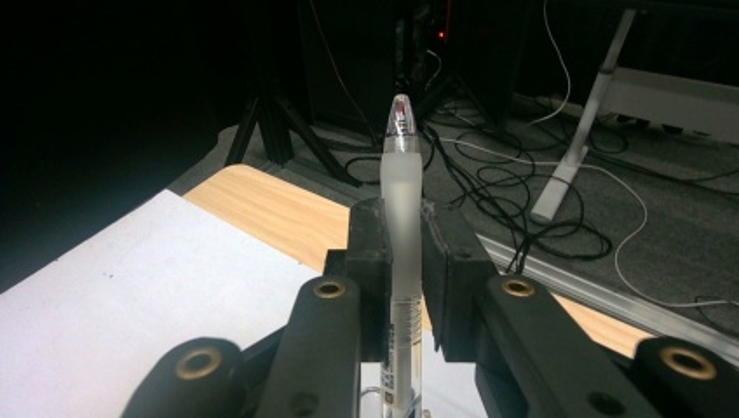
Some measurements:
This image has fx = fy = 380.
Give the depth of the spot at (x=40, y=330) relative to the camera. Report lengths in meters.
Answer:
Roughly 0.302 meters
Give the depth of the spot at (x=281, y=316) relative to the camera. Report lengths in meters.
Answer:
Roughly 0.305 meters
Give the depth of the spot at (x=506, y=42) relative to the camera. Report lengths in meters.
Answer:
Roughly 1.353 meters
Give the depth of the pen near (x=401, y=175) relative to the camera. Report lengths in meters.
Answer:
Roughly 0.102 meters
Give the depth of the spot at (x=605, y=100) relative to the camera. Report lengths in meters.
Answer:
Roughly 1.305 meters
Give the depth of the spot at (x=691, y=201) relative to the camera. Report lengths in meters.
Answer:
Roughly 1.337 meters
